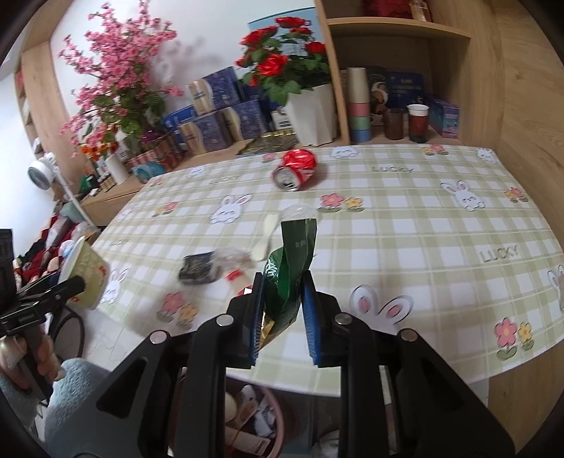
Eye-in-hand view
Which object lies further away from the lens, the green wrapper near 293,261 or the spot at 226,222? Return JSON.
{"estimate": "spot at 226,222"}
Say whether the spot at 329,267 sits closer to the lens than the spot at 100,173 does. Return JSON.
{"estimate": true}
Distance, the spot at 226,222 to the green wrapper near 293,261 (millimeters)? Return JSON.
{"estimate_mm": 317}
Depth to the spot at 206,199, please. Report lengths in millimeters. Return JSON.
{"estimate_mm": 495}
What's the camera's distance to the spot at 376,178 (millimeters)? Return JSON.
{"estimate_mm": 399}
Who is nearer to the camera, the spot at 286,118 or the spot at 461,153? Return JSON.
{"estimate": "spot at 461,153"}
